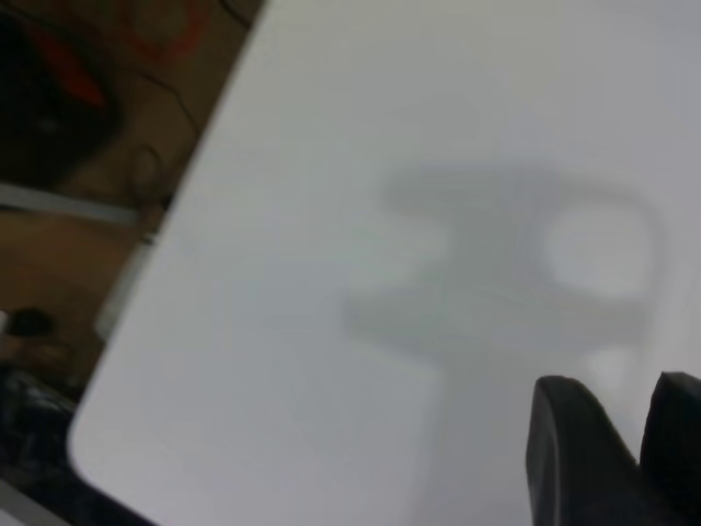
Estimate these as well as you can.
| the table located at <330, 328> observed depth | 15.8 in |
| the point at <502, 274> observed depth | 14.9 in |
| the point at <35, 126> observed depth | 52.0 in |
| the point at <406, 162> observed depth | 15.5 in |
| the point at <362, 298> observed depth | 15.6 in |
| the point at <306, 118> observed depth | 16.1 in |
